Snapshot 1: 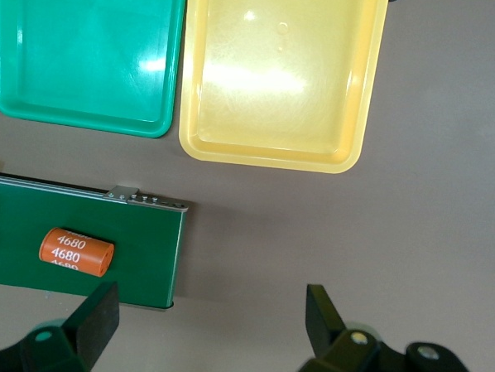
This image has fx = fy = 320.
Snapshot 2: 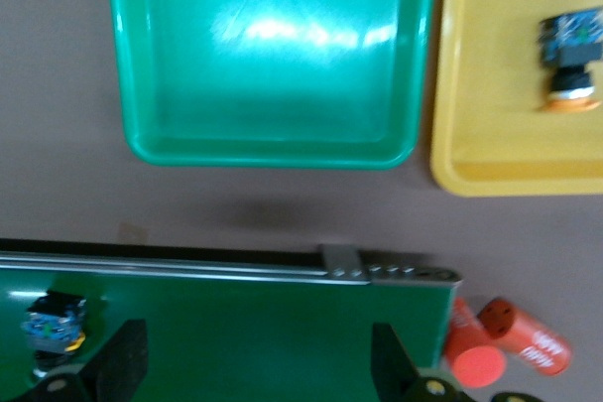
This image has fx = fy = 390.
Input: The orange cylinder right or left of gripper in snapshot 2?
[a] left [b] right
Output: [b] right
